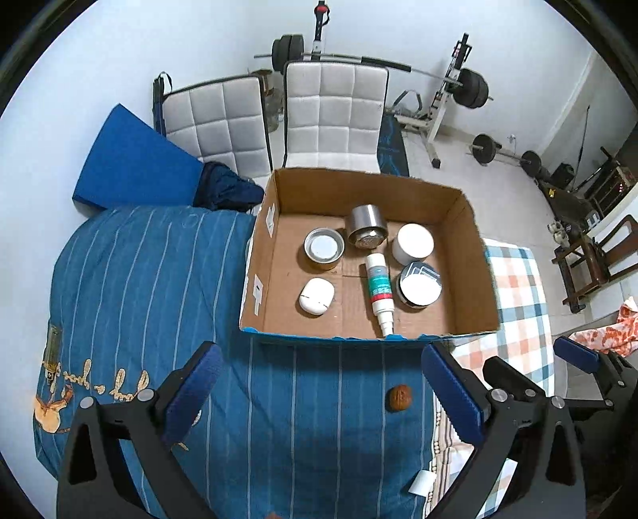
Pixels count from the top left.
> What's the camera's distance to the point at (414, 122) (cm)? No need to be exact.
Relative to the camera, the point at (414, 122) sits at a depth of 165 cm.
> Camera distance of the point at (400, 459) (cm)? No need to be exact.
The range from the camera to the point at (400, 459) is 27 cm.
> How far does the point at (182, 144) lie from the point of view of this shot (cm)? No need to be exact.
From the viewpoint of this photo, the point at (182, 144) is 69 cm away.
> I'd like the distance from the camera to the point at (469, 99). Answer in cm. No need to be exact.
The point at (469, 99) has a depth from the camera of 112 cm.
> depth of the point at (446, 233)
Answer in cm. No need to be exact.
The estimated depth of the point at (446, 233) from the camera is 42 cm.
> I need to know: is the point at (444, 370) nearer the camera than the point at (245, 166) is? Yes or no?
Yes.
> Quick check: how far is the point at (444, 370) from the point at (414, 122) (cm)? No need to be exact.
Going straight from the point at (444, 370) to the point at (414, 122) covers 211 cm.
